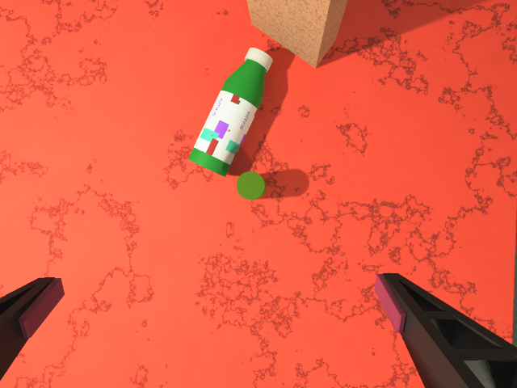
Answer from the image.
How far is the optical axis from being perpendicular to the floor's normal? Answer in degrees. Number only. 86
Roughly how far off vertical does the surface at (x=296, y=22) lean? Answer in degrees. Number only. 0
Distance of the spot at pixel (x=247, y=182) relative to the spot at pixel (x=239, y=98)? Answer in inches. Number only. 3.6
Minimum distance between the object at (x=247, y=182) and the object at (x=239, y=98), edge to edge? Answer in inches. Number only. 0.7
